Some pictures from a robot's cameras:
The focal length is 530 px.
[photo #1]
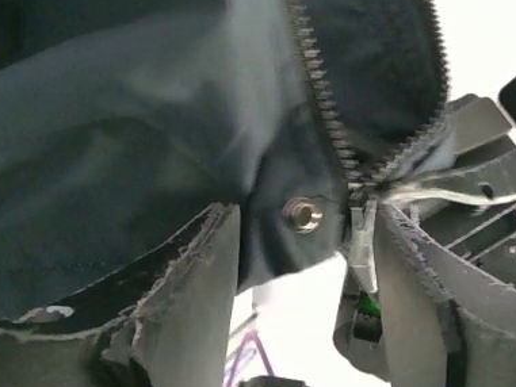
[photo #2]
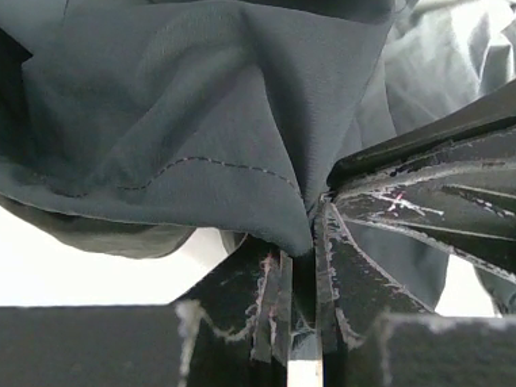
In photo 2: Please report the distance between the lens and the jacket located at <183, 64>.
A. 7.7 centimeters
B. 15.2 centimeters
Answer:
B
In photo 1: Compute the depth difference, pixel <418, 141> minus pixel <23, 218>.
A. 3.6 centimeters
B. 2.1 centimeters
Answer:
A
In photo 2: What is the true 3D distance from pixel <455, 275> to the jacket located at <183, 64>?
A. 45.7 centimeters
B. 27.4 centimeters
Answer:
A
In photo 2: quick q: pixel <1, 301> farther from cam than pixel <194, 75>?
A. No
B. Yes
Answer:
B
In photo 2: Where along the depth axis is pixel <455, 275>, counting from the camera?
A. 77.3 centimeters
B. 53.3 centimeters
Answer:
B
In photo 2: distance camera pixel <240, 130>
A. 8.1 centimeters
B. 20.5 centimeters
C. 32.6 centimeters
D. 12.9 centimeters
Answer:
D
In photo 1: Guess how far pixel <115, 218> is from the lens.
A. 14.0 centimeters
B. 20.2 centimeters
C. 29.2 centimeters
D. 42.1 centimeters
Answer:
A
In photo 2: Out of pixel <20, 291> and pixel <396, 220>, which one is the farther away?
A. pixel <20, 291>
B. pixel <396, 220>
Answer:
A
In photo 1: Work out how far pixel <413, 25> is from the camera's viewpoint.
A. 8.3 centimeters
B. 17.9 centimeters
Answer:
B
